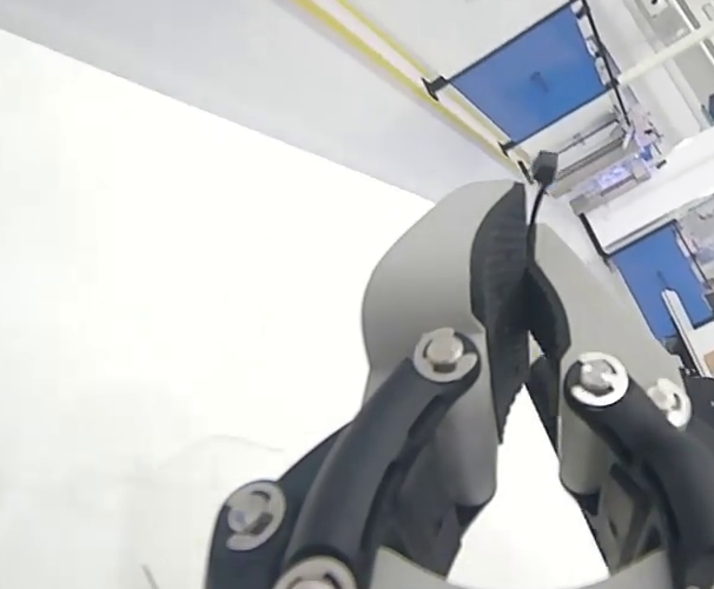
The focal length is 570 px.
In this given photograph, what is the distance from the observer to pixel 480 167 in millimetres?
3766

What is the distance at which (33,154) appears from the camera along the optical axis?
0.292 meters

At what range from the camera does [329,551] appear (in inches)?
2.74

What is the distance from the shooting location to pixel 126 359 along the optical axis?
28.5 cm

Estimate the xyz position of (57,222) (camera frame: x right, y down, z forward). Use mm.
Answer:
(-130, -33, 287)

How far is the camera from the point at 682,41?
4.443 metres

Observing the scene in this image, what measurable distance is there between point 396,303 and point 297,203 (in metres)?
0.363

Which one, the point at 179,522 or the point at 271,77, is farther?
the point at 271,77

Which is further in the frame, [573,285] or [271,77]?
[271,77]

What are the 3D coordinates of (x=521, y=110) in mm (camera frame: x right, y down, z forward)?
(1167, -1353, 3911)

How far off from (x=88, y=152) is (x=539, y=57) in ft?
11.960

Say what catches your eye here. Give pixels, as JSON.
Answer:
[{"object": "thin black zip tie", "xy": [530, 244]}]

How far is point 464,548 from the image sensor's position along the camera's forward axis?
1.370ft

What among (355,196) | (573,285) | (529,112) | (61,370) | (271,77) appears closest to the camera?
(573,285)

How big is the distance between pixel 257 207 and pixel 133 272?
123 millimetres

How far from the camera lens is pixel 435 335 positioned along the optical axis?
9.2cm

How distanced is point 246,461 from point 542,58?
372.2 cm

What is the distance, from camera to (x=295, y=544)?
7.2 cm
